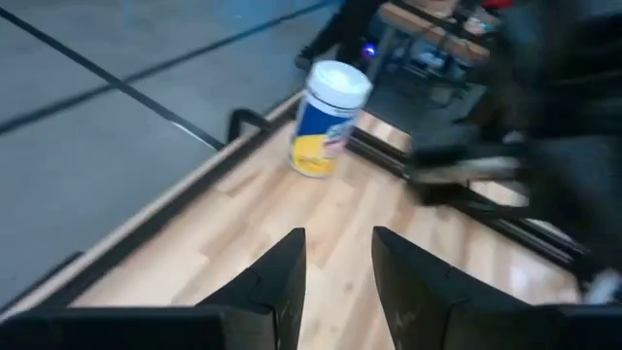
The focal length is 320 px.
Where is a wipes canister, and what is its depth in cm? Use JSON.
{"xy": [337, 88], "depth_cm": 52.5}
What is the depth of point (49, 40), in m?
2.14
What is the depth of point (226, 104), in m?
2.17
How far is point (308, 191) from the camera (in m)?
0.64
